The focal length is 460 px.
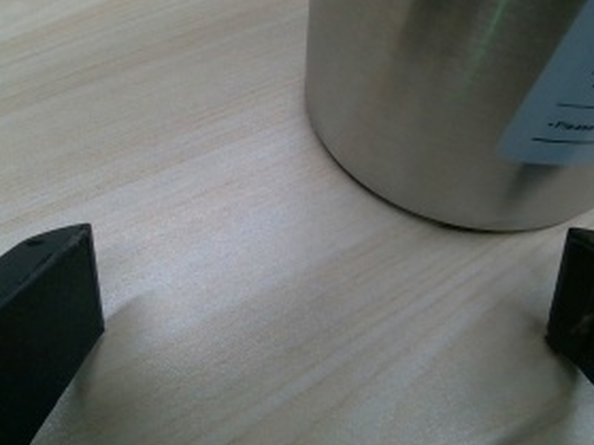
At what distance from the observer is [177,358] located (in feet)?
0.304

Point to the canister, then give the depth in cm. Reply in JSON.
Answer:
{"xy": [458, 81], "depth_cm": 7.7}

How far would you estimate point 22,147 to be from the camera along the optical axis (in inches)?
4.70

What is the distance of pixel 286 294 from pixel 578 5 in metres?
0.071

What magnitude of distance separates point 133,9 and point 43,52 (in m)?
0.032

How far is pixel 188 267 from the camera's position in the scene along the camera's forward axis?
0.103 m

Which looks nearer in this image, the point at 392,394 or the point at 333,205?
the point at 392,394

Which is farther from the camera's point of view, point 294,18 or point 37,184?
point 294,18

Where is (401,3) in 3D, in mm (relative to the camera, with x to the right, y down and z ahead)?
(17, -35, 74)

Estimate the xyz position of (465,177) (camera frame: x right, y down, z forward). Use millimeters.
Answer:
(34, -9, 94)

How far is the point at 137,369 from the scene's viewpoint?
91 mm

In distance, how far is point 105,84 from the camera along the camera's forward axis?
0.435 feet

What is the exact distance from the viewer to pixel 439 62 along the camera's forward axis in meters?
0.077

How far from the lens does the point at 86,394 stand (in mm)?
88

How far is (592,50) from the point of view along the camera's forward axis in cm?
6.5

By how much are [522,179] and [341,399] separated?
0.056 metres

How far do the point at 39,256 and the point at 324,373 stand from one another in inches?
2.21

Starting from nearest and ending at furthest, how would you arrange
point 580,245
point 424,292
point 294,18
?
1. point 580,245
2. point 424,292
3. point 294,18
